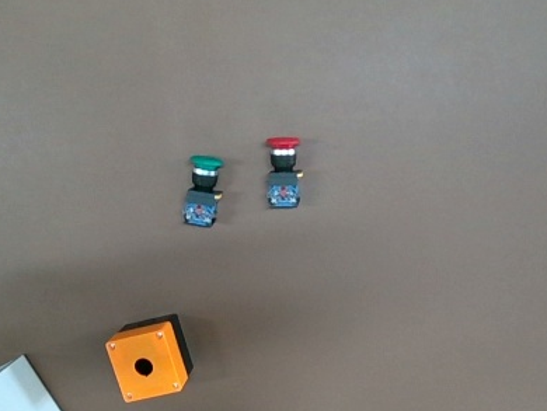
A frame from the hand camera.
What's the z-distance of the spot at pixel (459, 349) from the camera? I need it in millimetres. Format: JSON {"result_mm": 655}
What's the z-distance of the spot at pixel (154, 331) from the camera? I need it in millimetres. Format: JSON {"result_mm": 624}
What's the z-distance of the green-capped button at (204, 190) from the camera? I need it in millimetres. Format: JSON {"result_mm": 640}
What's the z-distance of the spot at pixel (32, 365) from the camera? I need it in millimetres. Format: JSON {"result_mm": 705}
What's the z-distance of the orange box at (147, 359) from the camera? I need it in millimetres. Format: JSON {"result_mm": 633}
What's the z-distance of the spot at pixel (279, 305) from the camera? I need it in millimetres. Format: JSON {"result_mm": 668}
